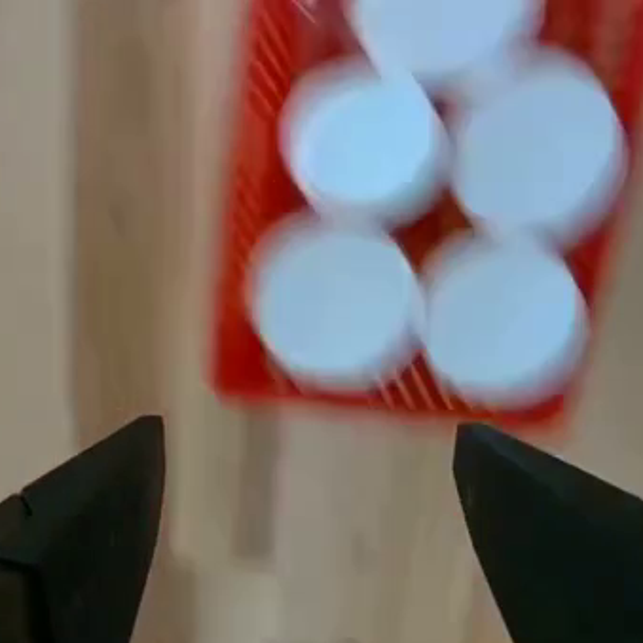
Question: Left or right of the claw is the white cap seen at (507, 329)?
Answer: Right.

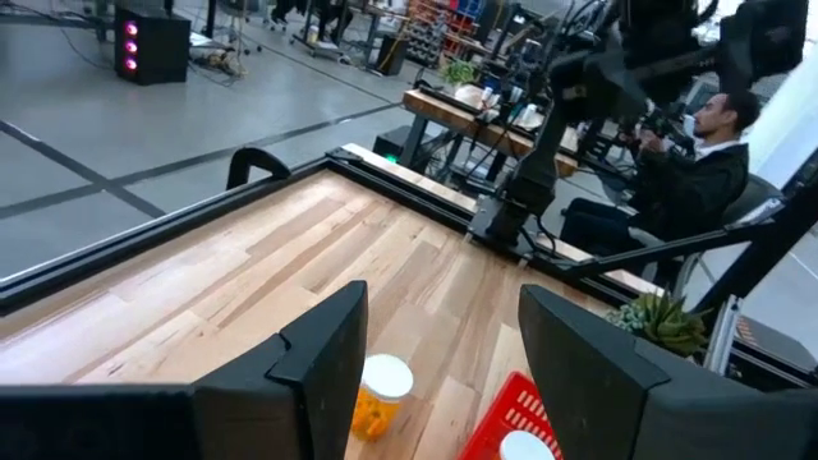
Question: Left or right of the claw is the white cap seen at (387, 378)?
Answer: Left.

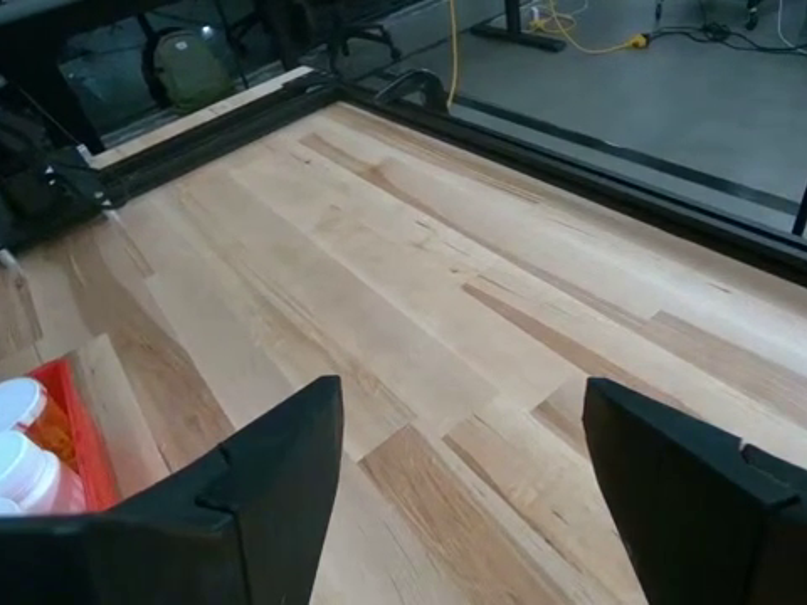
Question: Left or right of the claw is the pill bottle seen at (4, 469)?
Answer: Left.

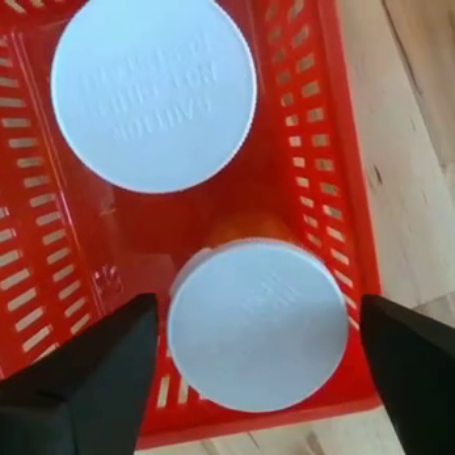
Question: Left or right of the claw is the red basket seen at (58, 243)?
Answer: Left.

